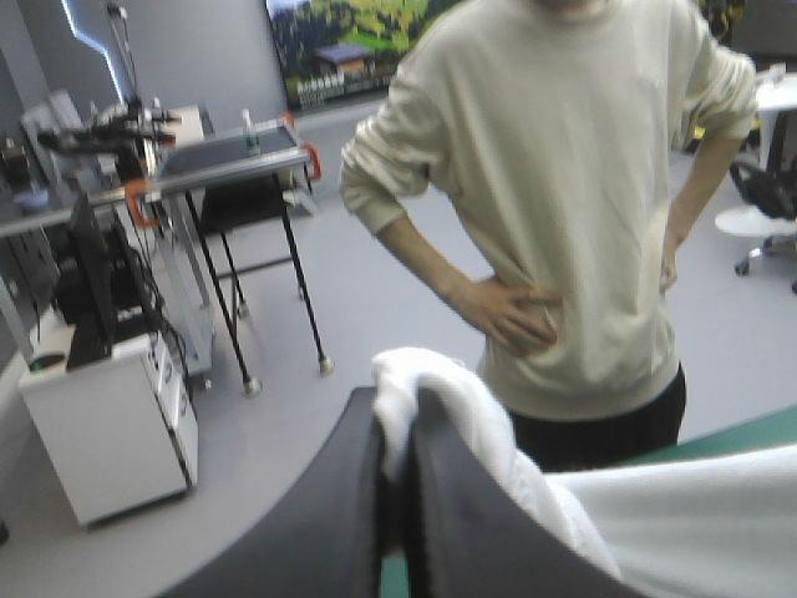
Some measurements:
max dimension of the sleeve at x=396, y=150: 0.21 m
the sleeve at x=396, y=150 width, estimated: 0.14 m
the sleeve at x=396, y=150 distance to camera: 0.91 m
